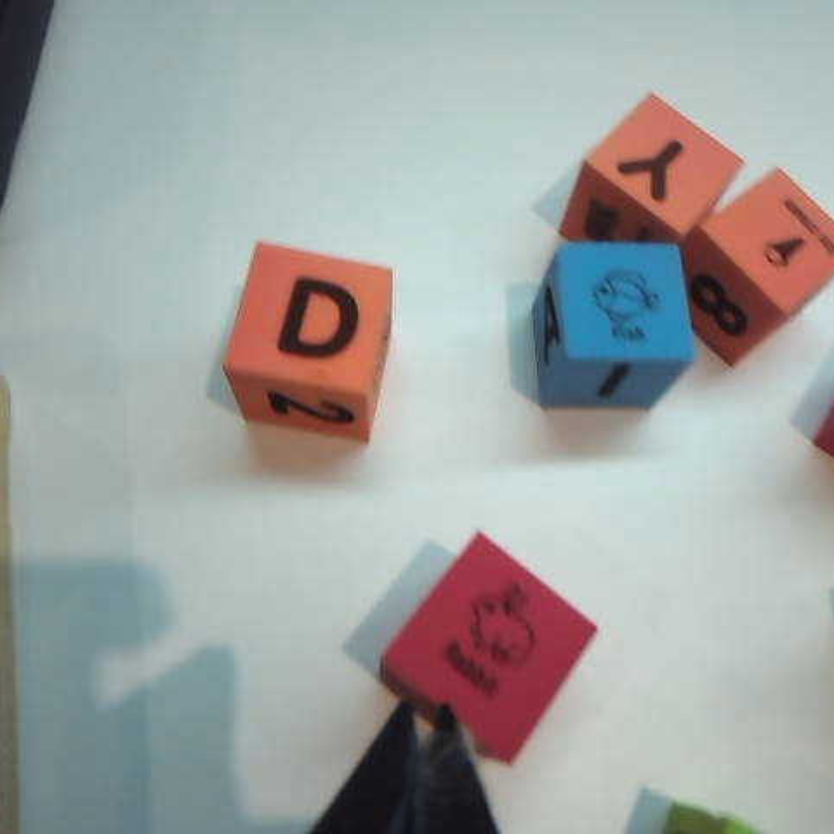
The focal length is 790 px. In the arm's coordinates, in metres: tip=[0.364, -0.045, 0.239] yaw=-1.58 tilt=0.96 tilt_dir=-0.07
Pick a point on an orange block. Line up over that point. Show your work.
Orange block: pixel (308, 339)
Going straight down, the gripper lands at: (408, 780)
Gap right in the image ~ -0.046 m
Gap up in the image ~ 0.138 m
Image right, in the arm's axes = (cos(yaw), sin(yaw)) = (cos(-1.58), sin(-1.58)) = (-0.009, -1.000)
Image up, in the arm's axes = (-sin(yaw), cos(yaw)) = (1.000, -0.009)
Move = gap right * image right + gap up * image up = -0.046 * (-0.009, -1.000) + 0.138 * (1.000, -0.009) = (0.138, 0.045) m
Target = tip + move = (0.364, -0.045) + (0.138, 0.045) = (0.502, 0.000) m
Length of the move = sqrt(0.138**2 + 0.045**2) = 0.145 m
Lined up before the move (within 0.02 m)? 0.145 >= 0.02, so no
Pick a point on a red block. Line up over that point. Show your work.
Red block: pixel (489, 645)
Going straight down, the gripper lands at: (408, 780)
Gap right in the image ~ 0.022 m
Gap up in the image ~ 0.037 m
Image right, in the arm's axes = (cos(yaw), sin(yaw)) = (cos(-1.58), sin(-1.58)) = (-0.009, -1.000)
Image up, in the arm's axes = (-sin(yaw), cos(yaw)) = (1.000, -0.009)
Move = gap right * image right + gap up * image up = 0.022 * (-0.009, -1.000) + 0.037 * (1.000, -0.009) = (0.037, -0.022) m
Target = tip + move = (0.364, -0.045) + (0.037, -0.022) = (0.401, -0.067) m
Length of the move = sqrt(0.037**2 + (-0.022)**2) = 0.043 m
Lined up before the move (within 0.02 m)? 0.043 >= 0.02, so no
